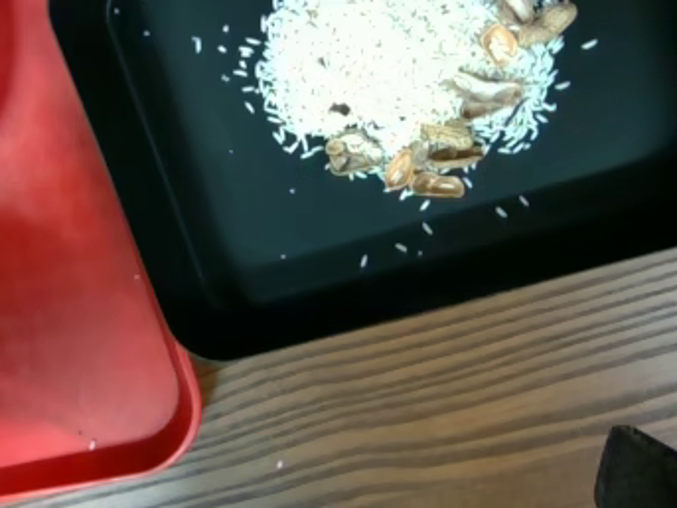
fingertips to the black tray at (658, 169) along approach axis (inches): 7.9
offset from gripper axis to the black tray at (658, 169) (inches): 6.5 right; 1.1 down
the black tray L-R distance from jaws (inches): 6.5 right
